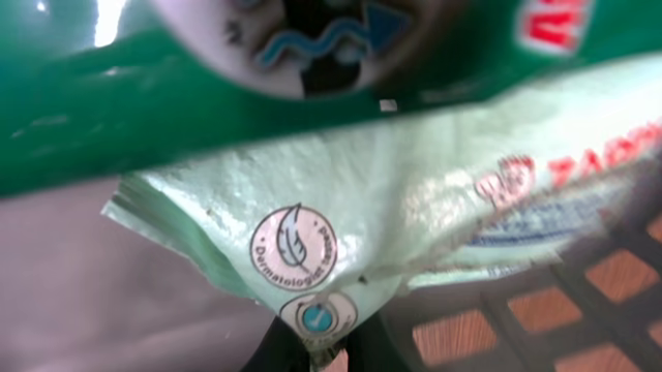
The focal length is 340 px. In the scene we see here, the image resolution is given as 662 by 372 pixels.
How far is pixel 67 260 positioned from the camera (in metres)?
0.092

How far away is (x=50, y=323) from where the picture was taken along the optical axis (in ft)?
0.325

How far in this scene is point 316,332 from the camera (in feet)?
0.228

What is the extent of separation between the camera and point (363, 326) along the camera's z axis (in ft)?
0.234

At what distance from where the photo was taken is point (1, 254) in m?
0.087

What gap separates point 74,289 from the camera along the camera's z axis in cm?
9.6

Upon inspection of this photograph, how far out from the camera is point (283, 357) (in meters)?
0.061

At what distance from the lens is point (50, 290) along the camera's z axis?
9.4 centimetres

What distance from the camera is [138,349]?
0.348ft
